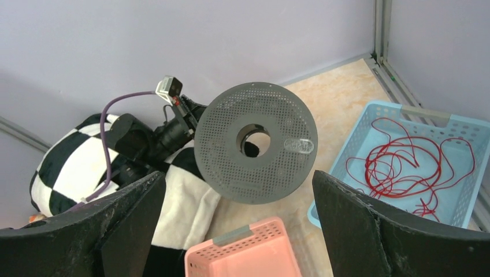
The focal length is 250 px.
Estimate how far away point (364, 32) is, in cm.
70.7
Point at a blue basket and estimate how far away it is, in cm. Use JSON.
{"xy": [470, 129], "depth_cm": 43.7}
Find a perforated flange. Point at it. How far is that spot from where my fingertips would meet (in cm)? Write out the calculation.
Where the fingertips would meet: pixel (238, 174), depth: about 14.9 cm
Perforated flange: pixel (258, 107), depth: about 40.9 cm
Forward = object depth - fingertip depth = 40.9 - 14.9 = 26.0 cm
Right of the fingertips: about 2.5 cm
Down from the fingertips: about -7.5 cm
Straight-line distance = sqrt(forward^2 + right^2 + down^2) = sqrt(26.0^2 + 2.5^2 + (-7.5)^2) = 27.2 cm
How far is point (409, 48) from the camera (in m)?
0.595
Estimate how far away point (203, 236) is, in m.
0.540
